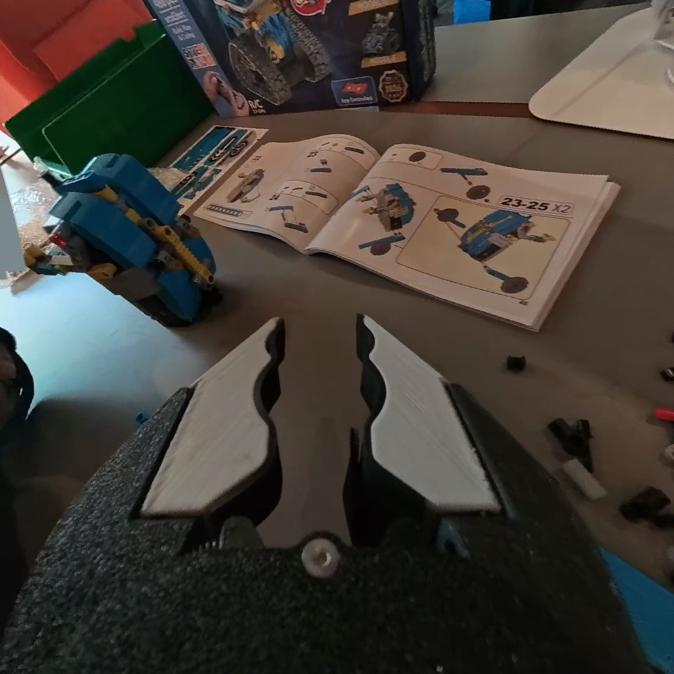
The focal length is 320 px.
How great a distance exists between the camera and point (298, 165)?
33.0 cm

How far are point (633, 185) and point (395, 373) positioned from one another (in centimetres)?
24.0

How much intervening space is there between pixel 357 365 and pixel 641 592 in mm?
153

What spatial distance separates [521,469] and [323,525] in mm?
126

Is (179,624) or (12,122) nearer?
(179,624)

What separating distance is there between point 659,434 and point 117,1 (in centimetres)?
90.4

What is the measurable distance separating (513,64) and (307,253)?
287 mm

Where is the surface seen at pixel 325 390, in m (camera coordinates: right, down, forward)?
(-0.008, 0.035, 0.206)

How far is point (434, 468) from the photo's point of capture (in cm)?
6.9

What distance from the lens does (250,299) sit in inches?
10.75

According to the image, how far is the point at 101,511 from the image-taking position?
5.9 centimetres

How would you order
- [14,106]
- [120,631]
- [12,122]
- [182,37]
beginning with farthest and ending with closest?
[14,106] → [12,122] → [182,37] → [120,631]

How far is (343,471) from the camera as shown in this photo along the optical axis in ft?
0.578

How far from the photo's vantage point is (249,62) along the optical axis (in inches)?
15.82

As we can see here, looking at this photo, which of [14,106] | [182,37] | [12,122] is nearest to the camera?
[182,37]

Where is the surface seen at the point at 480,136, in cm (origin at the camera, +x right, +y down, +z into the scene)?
(12.4, -17.4, 29.6)

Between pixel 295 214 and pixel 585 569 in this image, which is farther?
pixel 295 214

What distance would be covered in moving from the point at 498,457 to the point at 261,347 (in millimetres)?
76

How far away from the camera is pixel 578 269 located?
20.1cm

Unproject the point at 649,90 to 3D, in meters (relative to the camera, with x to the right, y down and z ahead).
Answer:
(0.232, -0.183, 0.259)

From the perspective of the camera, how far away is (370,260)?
241 mm

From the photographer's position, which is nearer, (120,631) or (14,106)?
(120,631)

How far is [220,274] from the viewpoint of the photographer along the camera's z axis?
30.3 cm
